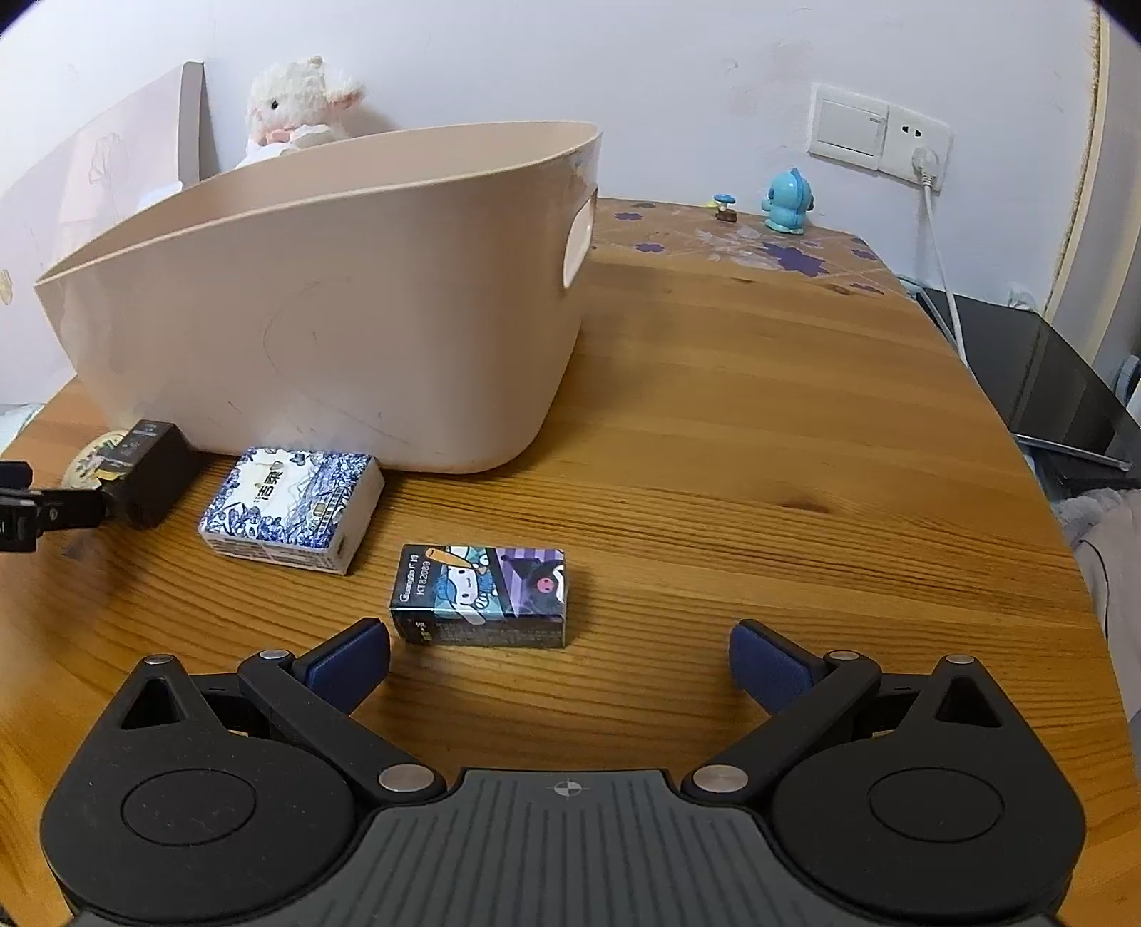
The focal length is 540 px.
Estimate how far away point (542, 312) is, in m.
0.175
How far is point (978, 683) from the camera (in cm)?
6.9
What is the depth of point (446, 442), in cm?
18.9
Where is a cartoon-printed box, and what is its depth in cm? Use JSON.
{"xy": [479, 595], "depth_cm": 15.1}
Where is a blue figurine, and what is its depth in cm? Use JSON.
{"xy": [784, 203], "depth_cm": 44.9}
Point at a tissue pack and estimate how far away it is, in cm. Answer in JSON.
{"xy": [288, 506], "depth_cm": 17.4}
